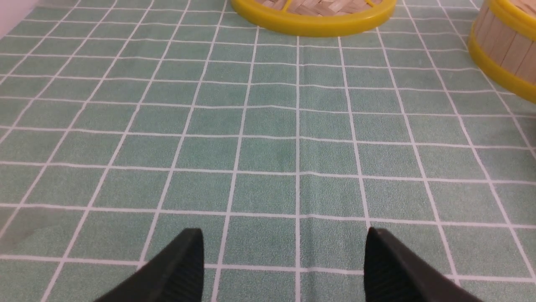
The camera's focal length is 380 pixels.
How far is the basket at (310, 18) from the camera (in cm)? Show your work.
Real size: about 18.1 cm
Edge pixels: (245, 18), (388, 18)
Size in pixels = 388 - 245 = 143 px
Distance = focal length * real size / size in pixels = 380 * 18.1 / 143 = 48.1 cm
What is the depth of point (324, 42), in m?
0.449
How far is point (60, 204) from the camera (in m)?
0.273
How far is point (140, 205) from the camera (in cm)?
27.5
